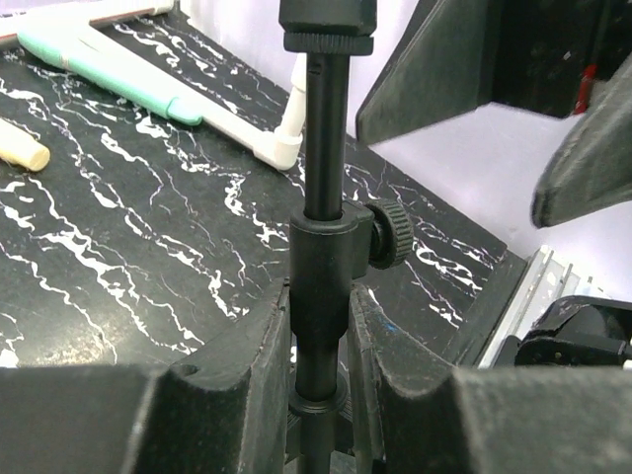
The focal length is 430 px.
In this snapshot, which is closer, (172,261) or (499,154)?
(172,261)

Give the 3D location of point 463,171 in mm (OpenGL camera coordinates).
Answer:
(206, 91, -590)

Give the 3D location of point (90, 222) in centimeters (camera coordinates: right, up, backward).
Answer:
(-20.7, 1.3, -39.6)

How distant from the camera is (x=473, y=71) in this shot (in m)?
0.179

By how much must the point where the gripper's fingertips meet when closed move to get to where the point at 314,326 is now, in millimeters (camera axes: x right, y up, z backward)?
(-2, -7, 25)

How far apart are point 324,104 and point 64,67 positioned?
1.807 ft

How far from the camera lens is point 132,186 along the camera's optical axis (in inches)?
17.34

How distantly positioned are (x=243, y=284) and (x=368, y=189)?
0.770ft

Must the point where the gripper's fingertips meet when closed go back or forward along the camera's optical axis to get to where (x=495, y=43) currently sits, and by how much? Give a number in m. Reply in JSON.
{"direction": "forward", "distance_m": 0.032}

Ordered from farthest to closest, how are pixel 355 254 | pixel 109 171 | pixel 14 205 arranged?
pixel 109 171, pixel 14 205, pixel 355 254

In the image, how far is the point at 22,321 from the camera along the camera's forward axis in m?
0.318

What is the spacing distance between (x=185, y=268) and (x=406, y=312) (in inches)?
8.69

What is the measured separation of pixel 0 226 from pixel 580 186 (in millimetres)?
425

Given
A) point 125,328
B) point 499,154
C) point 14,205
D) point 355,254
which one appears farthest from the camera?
point 499,154

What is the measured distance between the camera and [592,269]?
55.4cm

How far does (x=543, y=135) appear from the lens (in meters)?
0.509

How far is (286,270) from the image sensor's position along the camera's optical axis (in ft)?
1.395

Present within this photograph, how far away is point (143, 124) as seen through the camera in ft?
1.675

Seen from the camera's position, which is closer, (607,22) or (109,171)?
(607,22)

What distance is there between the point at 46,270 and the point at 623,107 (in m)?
0.391

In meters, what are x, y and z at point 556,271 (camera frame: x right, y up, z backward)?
(0.320, -0.045, -0.555)

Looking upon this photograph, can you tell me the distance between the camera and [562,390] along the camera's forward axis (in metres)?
0.032

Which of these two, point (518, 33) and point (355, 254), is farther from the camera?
point (518, 33)

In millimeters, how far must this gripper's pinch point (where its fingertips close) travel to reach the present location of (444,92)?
97

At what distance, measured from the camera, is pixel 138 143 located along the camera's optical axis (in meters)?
0.486

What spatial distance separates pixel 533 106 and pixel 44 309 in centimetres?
35.5

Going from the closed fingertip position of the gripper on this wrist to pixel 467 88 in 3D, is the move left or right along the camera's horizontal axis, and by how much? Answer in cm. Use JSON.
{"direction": "right", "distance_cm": 6.4}
